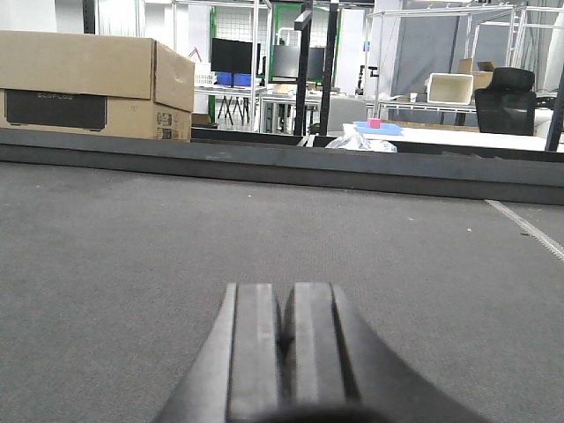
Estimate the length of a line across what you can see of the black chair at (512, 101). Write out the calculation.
Actual span ≈ 36.9 cm
Edge pixels: (475, 101), (536, 101)
Apparent span = 536 − 475 = 61 px
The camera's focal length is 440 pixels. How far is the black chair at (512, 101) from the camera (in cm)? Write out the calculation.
Distance = focal length × actual span / apparent span = 440 × 36.9 / 61 = 266.2 cm
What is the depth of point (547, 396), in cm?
34.9
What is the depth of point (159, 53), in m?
0.958
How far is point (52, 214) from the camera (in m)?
0.691
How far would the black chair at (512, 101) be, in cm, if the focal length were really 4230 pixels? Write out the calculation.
Distance = focal length × actual span / apparent span = 4230 × 36.9 / 61 = 2558.8 cm
